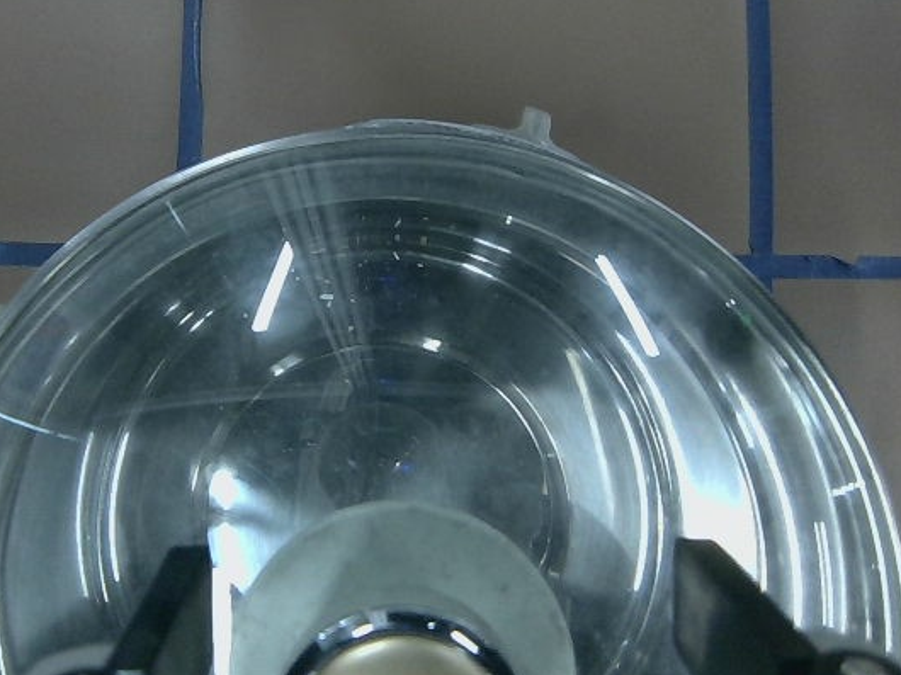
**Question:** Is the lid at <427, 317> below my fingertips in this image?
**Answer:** No

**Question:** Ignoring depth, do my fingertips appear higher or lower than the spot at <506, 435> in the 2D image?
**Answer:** Lower

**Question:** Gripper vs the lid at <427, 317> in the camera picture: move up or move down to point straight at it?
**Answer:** Up

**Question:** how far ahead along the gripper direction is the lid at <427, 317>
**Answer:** Approx. 119 millimeters

